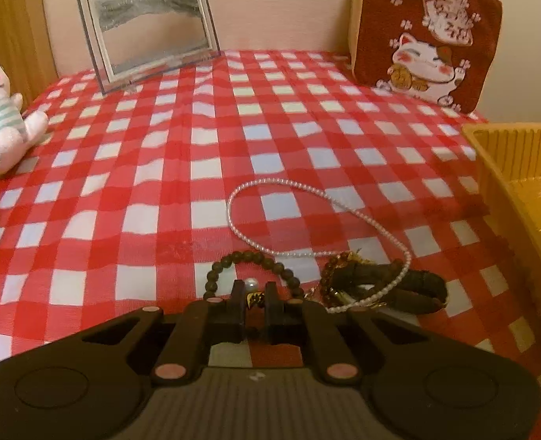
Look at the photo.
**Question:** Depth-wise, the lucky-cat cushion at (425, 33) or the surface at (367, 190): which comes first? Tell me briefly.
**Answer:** The surface at (367, 190), I think.

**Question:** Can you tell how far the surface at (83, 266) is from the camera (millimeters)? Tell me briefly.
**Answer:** That's 176 millimetres.

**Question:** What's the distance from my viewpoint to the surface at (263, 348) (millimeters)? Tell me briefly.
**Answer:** Somewhere near 154 millimetres.

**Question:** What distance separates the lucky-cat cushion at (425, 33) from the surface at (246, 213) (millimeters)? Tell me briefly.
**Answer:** Estimated: 392 millimetres.

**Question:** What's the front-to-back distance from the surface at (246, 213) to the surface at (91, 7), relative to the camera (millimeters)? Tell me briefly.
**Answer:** 48 millimetres more distance.

